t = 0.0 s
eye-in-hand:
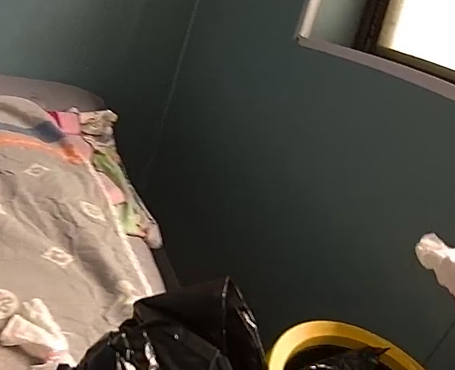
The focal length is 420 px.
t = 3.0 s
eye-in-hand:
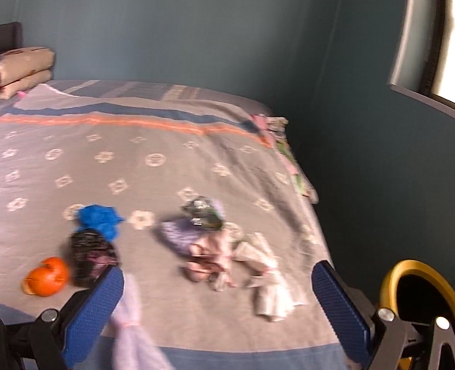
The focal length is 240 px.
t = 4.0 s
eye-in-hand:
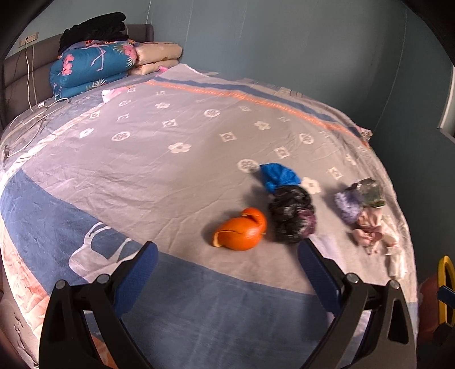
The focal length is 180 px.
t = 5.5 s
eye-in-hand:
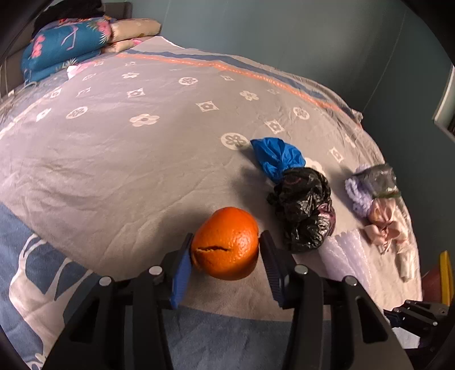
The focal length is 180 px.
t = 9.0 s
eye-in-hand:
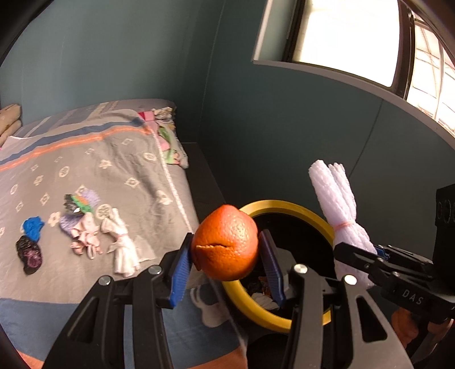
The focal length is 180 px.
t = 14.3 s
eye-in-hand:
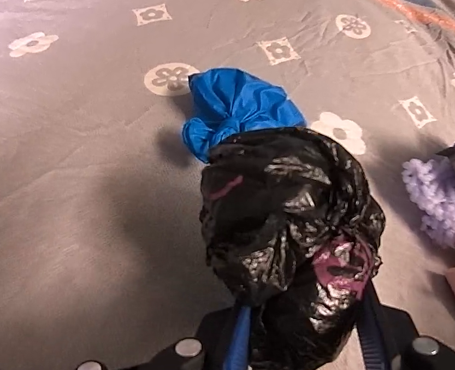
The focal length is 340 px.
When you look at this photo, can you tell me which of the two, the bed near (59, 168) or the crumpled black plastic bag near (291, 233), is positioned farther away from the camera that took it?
The bed
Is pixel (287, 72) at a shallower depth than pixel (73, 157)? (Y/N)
N
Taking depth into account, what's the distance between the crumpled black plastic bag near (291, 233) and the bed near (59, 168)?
5.9 inches
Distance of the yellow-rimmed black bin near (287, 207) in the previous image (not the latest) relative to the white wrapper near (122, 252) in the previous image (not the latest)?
13.7 inches
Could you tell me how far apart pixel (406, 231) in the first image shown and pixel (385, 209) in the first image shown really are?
2.5 inches
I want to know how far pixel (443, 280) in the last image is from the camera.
7.0 inches
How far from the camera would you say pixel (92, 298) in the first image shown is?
18.1 inches
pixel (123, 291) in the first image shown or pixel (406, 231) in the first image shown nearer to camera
Pixel (123, 291) in the first image shown
